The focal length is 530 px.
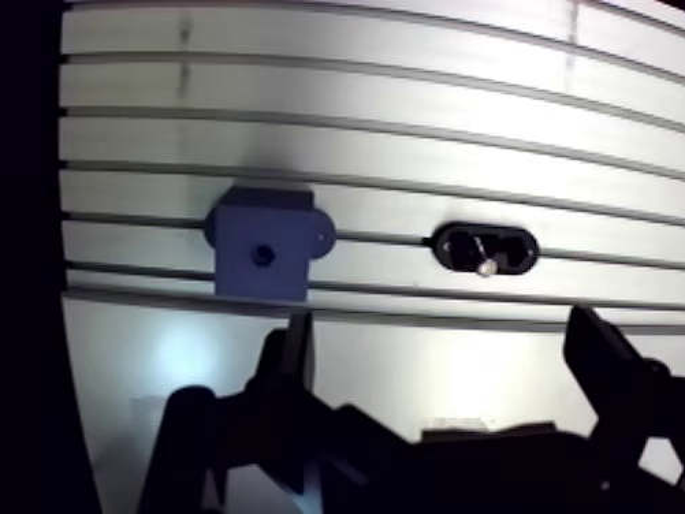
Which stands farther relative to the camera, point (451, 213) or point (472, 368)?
point (472, 368)

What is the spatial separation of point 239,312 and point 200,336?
47 mm

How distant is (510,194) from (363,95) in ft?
0.543

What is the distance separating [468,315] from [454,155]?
0.521ft

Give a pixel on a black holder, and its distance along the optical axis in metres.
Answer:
(520,249), 0.456 metres

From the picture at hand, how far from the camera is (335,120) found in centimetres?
44.8

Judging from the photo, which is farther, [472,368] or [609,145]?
[472,368]

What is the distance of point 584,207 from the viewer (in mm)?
480

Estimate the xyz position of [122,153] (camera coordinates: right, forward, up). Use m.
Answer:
(-0.199, 0.440, 0.094)

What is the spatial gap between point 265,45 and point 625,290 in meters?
0.437

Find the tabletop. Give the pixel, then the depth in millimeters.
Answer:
(457, 108), 442 millimeters

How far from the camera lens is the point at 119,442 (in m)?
0.525

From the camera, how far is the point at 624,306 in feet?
1.693

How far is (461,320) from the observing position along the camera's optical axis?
1.663ft

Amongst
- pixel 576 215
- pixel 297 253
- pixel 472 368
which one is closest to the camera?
pixel 297 253

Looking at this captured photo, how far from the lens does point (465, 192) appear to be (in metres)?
0.473

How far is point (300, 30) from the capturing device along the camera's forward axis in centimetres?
41.4

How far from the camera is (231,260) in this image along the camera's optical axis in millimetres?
404

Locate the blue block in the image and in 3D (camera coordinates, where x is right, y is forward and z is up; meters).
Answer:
(234, 269), at (-0.085, 0.407, -0.010)

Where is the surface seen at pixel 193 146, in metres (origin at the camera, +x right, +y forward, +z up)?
(-0.131, 0.442, 0.097)
